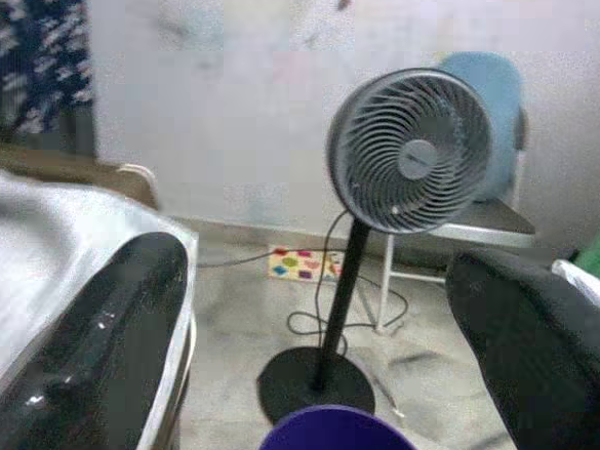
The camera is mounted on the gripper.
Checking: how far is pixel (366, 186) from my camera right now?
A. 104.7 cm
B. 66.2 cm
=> B
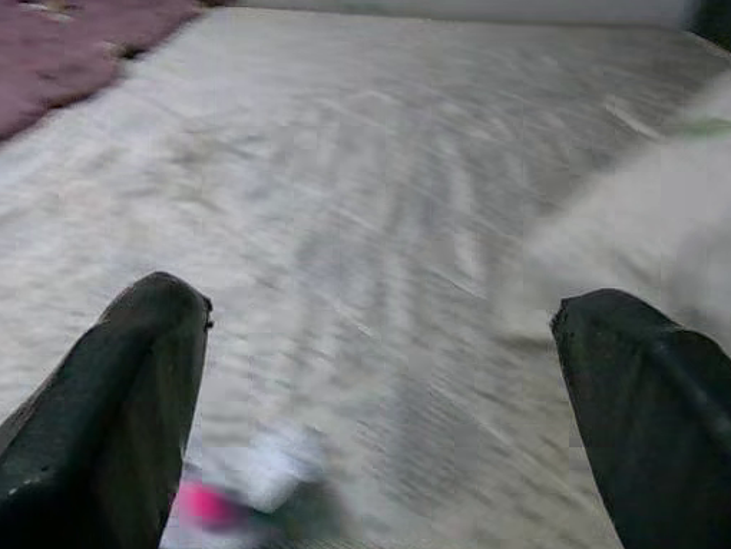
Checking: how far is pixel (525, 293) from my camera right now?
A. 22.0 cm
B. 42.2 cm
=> B
